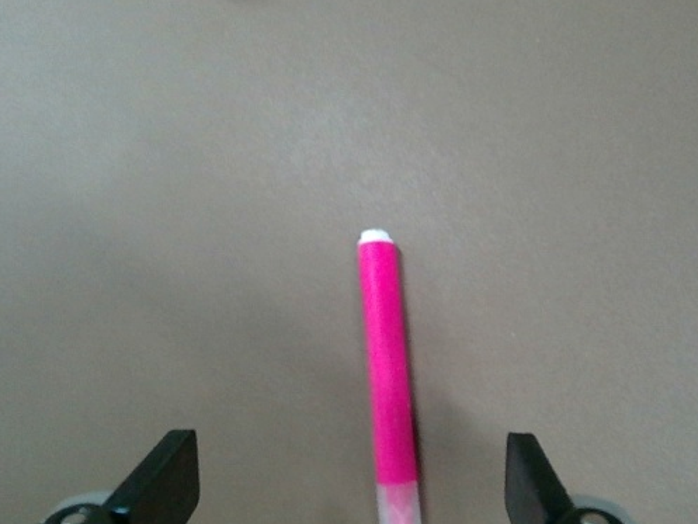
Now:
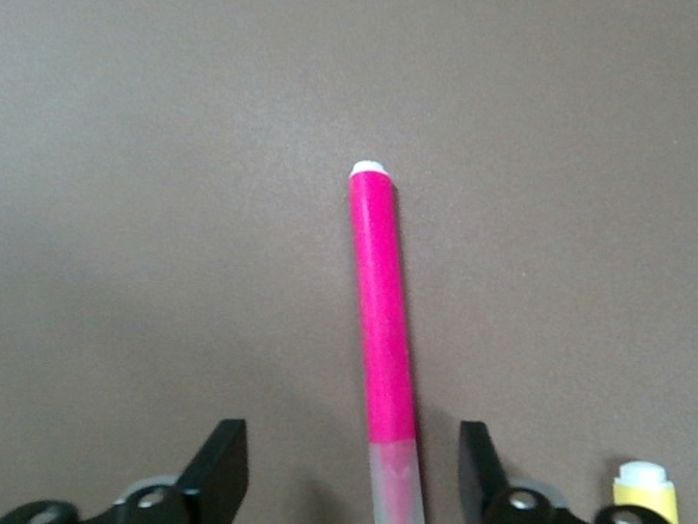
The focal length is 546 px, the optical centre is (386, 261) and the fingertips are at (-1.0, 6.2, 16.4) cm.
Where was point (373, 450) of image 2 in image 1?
[379, 490]
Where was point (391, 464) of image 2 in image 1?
[395, 504]
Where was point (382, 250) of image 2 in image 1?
[388, 312]
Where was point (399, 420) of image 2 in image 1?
[403, 464]
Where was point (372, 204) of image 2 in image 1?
[379, 271]
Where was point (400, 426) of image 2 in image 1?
[404, 469]
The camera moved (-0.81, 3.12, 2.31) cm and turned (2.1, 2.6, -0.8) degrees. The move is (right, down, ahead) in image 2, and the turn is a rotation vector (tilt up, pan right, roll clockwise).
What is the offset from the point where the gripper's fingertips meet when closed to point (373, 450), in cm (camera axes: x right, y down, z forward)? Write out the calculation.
Match in image 1: (379, 490)
Lens distortion: small
Without the rotation = (379, 490) rotated by (-2.1, -2.6, 0.8) degrees = (350, 514)
Disparity in y = 514 − 450 = 64 px
Pixels from centre = 514 − 261 = 253 px
Depth = (focal length × move down − pixels from centre × move ahead) ÷ disparity = (546 × 3.12 − 253 × 2.31) ÷ 64 = (1703.52 − 584.43) ÷ 64 = 1119.09 ÷ 64 = 17.5 cm
Right of the camera = (x − centre x) × depth ÷ focal length = (373 − 386) × 17.5 ÷ 546 = -0.4 cm
Down from the camera = (y − centre y) × depth ÷ focal length = (450 − 261) × 17.5 ÷ 546 = 6.1 cm
From the fingertips = (right, down, depth) − fingertips = (-0.4, 6.1, 17.5) − (-1.0, 6.2, 16.4) = (0.6, -0.1, 1.1) cm
Between the fingers? maybe
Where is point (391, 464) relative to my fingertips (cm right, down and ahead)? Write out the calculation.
Match in image 1: (395, 504)
Lens distortion: small
Without the rotation = (395, 504) rotated by (-2.1, -2.6, 0.8) degrees = (367, 528)
Disparity in y = 528 − 464 = 64 px
Pixels from centre = 528 − 261 = 267 px
Depth = (focal length × move down − pixels from centre × move ahead) ÷ disparity = (546 × 3.12 − 267 × 2.31) ÷ 64 = (1703.52 − 616.77) ÷ 64 = 1086.75 ÷ 64 = 17.0 cm
Right of the camera = (x − centre x) × depth ÷ focal length = (391 − 386) × 17.0 ÷ 546 = 0.2 cm
Down from the camera = (y − centre y) × depth ÷ focal length = (464 − 261) × 17.0 ÷ 546 = 6.3 cm
From the fingertips = (right, down, depth) − fingertips = (0.2, 6.3, 17.0) − (-1.0, 6.2, 16.4) = (1.2, 0.1, 0.6) cm
Between the fingers? yes
